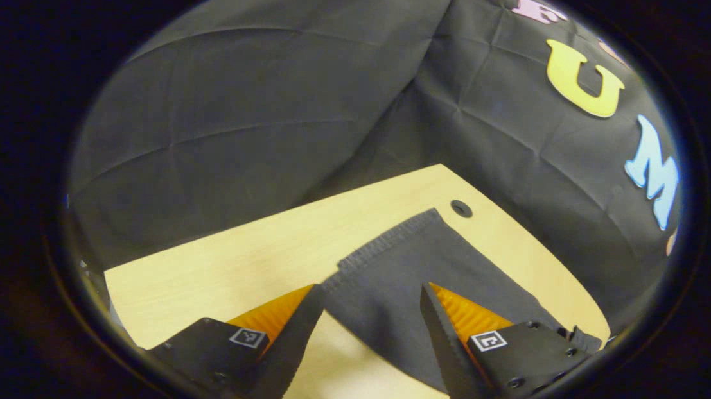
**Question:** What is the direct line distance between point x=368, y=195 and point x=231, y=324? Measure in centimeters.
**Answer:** Roughly 37 cm in a straight line.

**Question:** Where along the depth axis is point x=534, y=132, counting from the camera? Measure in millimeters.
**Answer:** Point x=534, y=132 sits about 482 mm away.

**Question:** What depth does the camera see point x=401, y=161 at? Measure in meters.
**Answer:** Close to 1.14 m.

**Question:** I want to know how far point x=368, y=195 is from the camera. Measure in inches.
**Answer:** About 17 in.

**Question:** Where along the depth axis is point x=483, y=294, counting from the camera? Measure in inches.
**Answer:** It's 10 in away.

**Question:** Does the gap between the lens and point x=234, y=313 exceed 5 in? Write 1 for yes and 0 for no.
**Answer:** 1

